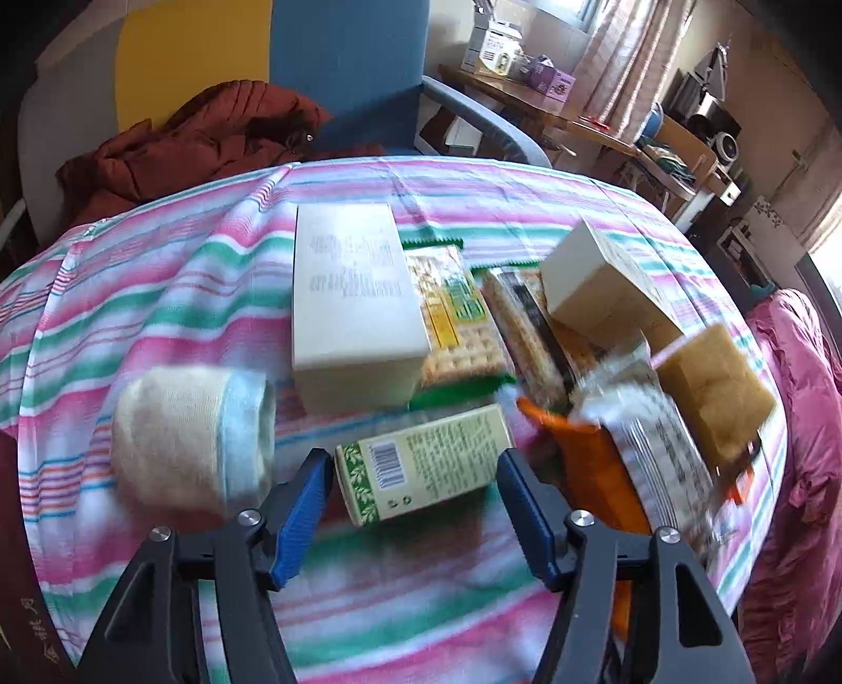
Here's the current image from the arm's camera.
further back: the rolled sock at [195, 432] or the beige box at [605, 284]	beige box
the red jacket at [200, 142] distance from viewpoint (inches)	11.9
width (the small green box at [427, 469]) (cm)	3.0
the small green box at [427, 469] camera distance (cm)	11.3
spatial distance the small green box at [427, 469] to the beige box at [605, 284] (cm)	13.1
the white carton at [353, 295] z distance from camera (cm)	12.0
